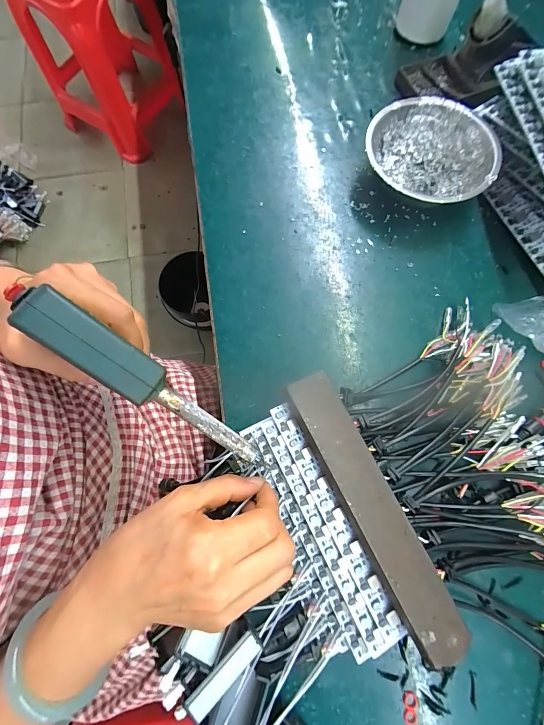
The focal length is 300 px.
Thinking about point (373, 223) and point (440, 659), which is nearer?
point (440, 659)

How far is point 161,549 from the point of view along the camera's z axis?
173mm

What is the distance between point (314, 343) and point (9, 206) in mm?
1321

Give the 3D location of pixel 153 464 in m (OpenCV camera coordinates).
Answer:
(-0.125, 0.107, 0.319)

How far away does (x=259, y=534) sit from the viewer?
0.18m

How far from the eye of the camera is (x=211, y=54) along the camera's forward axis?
37.4 cm

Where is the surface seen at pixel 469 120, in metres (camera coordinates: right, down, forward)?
(0.200, -0.246, 0.309)

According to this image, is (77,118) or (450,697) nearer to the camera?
(450,697)

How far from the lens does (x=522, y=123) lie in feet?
0.92

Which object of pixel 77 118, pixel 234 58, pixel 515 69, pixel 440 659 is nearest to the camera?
pixel 440 659

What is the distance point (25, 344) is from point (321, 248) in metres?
0.26

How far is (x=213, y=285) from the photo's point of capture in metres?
0.31

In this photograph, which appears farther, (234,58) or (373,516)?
(234,58)

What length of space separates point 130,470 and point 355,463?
0.729 feet

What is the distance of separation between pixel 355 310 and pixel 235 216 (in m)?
0.16

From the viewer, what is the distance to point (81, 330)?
0.16 m

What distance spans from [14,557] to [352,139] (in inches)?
18.25

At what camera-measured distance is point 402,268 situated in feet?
1.02

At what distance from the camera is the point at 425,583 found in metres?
0.20

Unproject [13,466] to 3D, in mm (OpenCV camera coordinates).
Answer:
(-151, 61, 178)

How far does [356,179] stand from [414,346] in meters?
0.20

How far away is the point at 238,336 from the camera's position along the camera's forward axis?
29.4cm

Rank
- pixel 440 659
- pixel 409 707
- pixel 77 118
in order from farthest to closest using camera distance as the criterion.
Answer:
pixel 77 118, pixel 409 707, pixel 440 659
